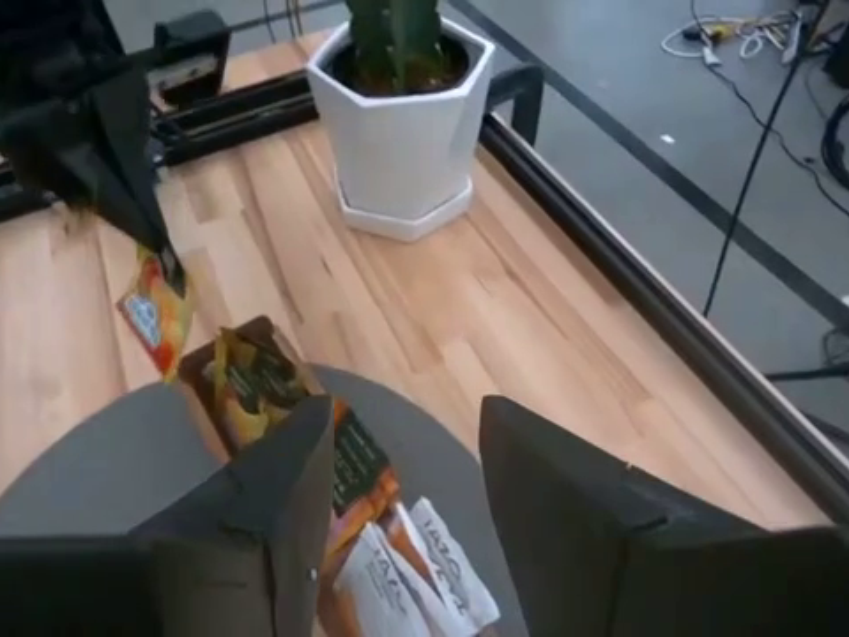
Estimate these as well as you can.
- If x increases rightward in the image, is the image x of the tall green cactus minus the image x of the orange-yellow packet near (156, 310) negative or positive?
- positive
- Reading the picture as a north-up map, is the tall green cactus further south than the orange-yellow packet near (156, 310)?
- no
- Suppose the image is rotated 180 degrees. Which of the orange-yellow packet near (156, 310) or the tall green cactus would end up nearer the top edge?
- the orange-yellow packet
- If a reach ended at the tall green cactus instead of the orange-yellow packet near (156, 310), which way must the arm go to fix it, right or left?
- left
